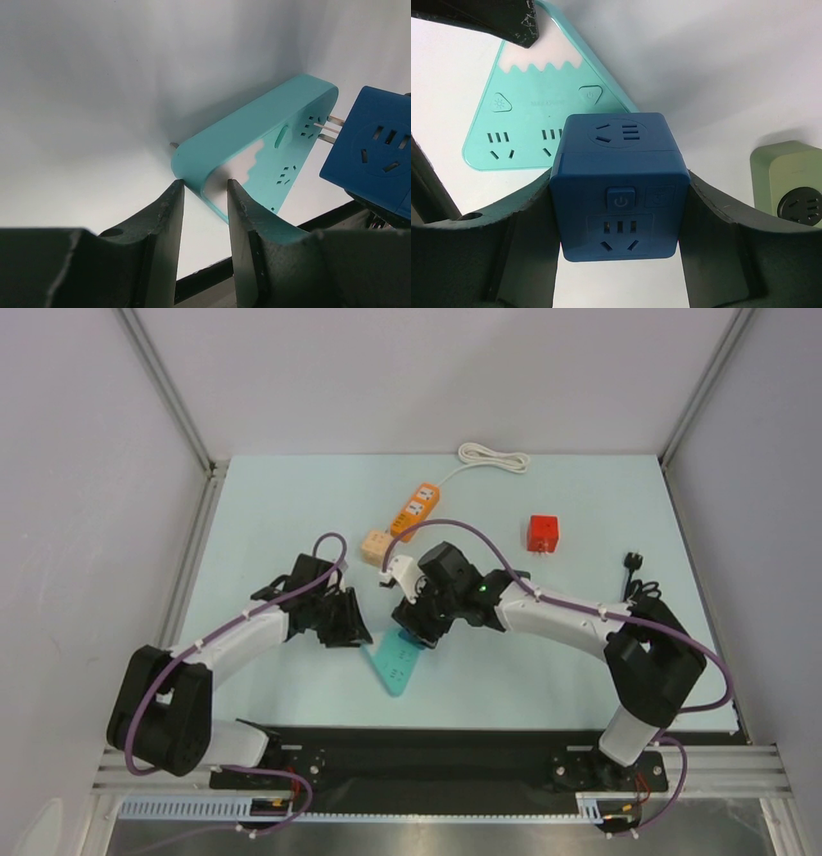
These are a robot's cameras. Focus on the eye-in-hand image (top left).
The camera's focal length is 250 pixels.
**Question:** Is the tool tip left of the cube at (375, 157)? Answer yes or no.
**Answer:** yes

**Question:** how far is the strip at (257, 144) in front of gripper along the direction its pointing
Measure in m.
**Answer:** 0.019 meters

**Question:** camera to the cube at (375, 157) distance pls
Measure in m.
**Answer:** 0.137 meters

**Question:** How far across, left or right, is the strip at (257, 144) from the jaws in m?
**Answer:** right by 0.031 meters

